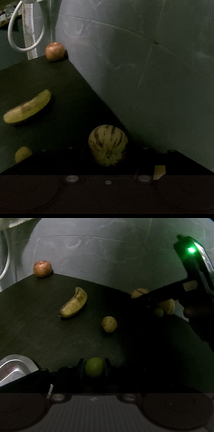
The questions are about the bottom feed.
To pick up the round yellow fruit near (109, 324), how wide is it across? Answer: Maybe 27 mm.
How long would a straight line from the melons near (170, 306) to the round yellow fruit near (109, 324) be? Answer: Estimated: 174 mm.
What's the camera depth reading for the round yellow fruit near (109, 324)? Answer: Somewhere near 203 mm.
